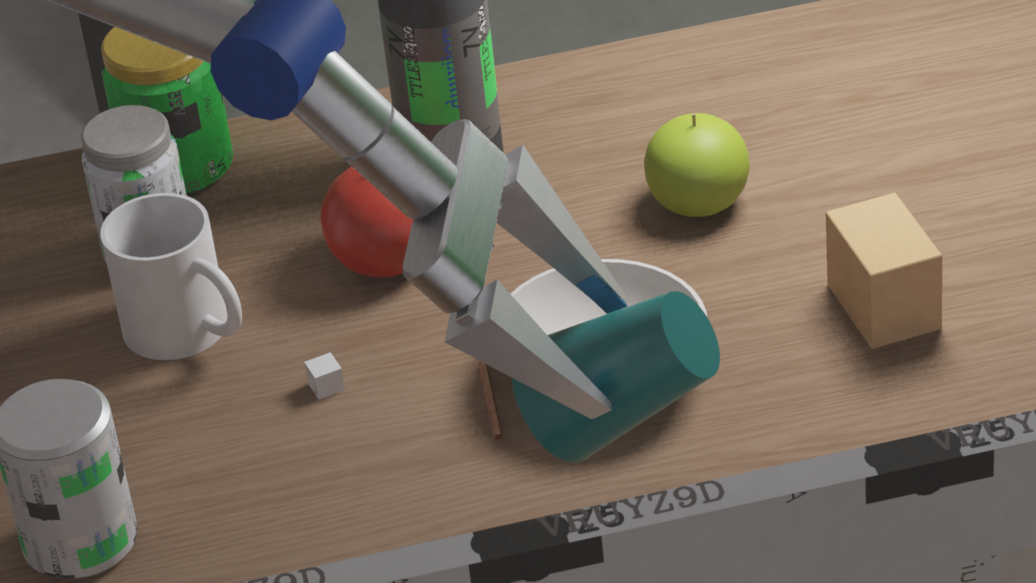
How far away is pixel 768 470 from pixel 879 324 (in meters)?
0.619

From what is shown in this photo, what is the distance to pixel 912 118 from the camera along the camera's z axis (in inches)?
85.40

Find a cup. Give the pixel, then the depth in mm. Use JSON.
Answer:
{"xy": [626, 370], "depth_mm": 1734}

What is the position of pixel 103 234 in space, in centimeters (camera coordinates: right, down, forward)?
(-27.9, -3.8, 199.8)

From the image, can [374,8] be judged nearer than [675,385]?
No

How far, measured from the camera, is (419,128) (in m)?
2.104

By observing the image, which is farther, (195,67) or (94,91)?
(94,91)

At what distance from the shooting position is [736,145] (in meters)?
2.068

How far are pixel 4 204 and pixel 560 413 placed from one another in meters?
0.602

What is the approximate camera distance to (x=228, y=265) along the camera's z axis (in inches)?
82.79

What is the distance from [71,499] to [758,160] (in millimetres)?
596

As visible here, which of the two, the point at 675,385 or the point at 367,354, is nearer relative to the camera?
the point at 675,385

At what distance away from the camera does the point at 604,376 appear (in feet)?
5.710

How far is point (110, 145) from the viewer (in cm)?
204.1

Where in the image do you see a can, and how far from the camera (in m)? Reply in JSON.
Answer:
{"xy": [66, 479], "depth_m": 1.811}

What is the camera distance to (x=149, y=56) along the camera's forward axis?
2.110 m

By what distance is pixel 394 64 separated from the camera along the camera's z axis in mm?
2082

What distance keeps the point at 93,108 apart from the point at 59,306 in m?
1.725

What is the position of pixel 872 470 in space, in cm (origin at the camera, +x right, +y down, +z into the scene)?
(16.2, 8.1, 135.2)
